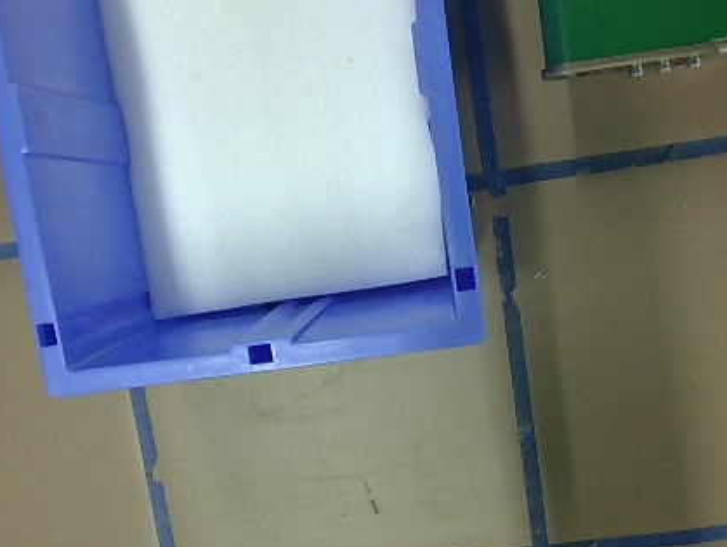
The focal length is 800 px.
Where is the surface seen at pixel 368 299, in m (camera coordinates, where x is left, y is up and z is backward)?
(-0.003, -0.015, -0.458)

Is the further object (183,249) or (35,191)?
(183,249)

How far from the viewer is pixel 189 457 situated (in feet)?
1.704

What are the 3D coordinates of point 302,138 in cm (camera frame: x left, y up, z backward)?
(3.3, 7.5, -45.5)

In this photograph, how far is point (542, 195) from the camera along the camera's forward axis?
47.5 centimetres

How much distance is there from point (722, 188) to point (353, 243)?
21.9 centimetres

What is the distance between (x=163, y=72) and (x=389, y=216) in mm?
147

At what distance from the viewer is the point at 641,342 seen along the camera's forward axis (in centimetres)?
47.8

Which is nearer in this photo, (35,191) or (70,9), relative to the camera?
(35,191)

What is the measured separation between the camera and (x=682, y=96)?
46.0 centimetres

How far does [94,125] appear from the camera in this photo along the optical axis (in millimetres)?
432

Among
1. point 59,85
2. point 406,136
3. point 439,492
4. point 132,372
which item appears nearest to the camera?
point 132,372

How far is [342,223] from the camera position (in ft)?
1.499

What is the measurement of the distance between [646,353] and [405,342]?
199mm

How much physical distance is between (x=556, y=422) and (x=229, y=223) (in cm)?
23.1

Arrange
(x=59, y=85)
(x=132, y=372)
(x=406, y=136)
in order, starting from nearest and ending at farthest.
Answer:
1. (x=132, y=372)
2. (x=59, y=85)
3. (x=406, y=136)

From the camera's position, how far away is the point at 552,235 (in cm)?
47.7

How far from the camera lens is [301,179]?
0.458 metres

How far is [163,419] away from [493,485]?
0.215m

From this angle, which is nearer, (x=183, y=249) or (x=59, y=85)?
(x=59, y=85)

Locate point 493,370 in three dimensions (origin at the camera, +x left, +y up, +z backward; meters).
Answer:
(-0.080, -0.060, -0.490)

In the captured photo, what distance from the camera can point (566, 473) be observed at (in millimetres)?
492

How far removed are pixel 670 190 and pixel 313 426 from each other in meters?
0.261
